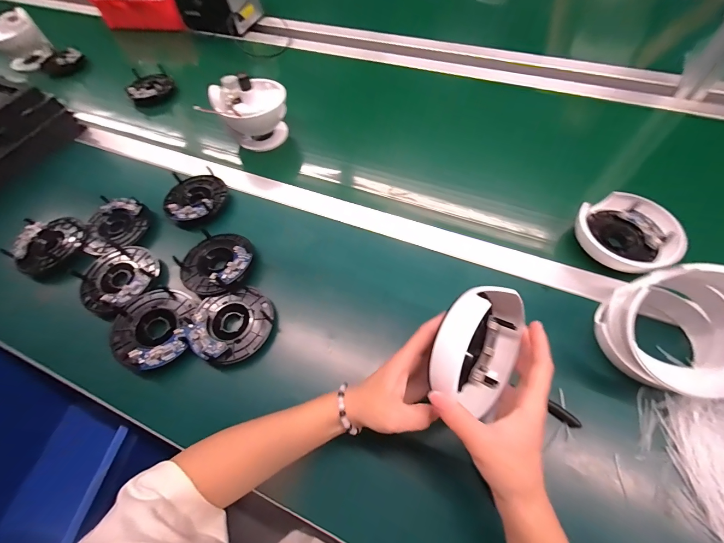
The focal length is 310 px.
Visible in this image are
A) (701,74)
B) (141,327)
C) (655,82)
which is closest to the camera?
(141,327)

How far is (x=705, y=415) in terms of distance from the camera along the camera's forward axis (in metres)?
0.32

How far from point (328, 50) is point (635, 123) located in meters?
0.81

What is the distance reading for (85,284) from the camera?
0.43 metres

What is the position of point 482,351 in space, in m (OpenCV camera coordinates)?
(0.116, 0.077, 0.299)

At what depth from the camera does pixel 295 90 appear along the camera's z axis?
98.3cm

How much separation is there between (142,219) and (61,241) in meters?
0.12

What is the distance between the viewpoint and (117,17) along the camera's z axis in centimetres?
79.9

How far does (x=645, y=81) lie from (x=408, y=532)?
36.05 inches

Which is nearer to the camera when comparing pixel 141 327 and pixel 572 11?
pixel 141 327

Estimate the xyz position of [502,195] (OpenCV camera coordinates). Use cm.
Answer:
(49.1, -26.5, 107.7)

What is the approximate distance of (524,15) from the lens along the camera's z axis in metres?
1.10

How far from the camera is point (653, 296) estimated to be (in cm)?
40.0

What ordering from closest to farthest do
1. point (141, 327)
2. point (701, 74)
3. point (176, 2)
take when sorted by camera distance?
point (141, 327)
point (701, 74)
point (176, 2)

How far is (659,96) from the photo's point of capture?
0.63 metres

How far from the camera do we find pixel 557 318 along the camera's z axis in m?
0.39

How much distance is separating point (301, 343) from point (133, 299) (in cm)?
24.2

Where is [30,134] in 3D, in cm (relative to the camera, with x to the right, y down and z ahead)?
(-60.1, -24.8, 56.0)

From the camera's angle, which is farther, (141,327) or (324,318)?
(324,318)

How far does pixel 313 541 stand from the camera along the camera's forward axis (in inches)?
15.40

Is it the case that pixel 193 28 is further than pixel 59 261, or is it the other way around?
pixel 193 28

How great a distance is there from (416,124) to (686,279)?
937mm

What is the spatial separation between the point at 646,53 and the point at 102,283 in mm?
1727
